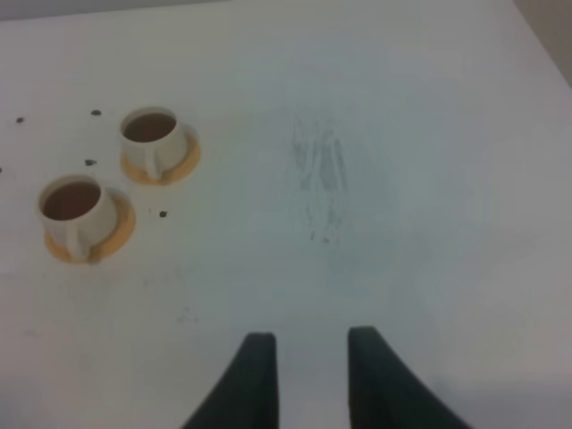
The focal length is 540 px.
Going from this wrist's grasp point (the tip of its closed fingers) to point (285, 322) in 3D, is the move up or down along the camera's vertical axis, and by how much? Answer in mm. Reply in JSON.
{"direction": "down", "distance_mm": 40}

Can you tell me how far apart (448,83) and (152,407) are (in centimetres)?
37.1

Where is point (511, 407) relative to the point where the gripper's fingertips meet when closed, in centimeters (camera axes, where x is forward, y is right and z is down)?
(-1.6, 4.0, 0.7)

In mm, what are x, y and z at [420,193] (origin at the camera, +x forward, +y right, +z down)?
(423, 103, -17)

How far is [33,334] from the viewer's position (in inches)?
14.08

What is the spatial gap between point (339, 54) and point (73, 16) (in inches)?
11.70

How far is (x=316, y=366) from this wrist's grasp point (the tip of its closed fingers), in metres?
0.23

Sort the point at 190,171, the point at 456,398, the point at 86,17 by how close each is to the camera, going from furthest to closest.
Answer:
the point at 86,17 > the point at 190,171 > the point at 456,398

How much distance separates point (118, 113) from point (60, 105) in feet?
0.19

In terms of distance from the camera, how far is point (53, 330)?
1.178 feet

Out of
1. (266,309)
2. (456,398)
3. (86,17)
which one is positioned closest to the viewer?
(456,398)

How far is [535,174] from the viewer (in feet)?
1.42

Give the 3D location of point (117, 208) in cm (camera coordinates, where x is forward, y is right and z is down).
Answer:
(41.6, -13.0, -0.5)

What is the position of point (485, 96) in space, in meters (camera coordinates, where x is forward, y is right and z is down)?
(0.489, 0.176, -0.106)

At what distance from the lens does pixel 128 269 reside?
387 mm

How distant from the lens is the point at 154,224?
411 millimetres

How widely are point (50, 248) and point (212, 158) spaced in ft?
0.46

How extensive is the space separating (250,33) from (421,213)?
28.0 cm

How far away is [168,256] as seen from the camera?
393 millimetres

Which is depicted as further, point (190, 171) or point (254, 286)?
point (190, 171)

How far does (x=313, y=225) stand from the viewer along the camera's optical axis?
40.6 cm

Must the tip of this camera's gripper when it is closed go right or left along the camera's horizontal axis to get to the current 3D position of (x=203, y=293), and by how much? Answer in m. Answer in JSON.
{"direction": "left", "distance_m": 0.060}

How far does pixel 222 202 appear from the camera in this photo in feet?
1.39

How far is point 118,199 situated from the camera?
422mm

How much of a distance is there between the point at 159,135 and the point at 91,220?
105 mm

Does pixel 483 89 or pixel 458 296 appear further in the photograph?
pixel 483 89

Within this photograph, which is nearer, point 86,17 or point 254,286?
point 254,286
